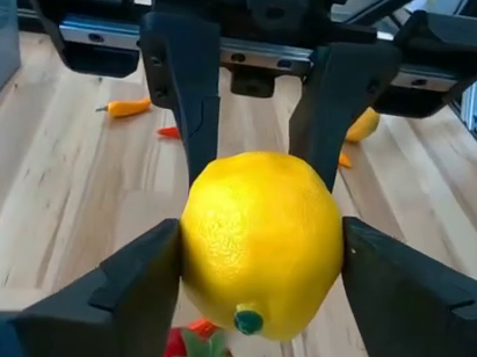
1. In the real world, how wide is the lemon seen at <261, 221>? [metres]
0.042 m
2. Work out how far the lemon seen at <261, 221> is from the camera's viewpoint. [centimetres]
9.2 cm
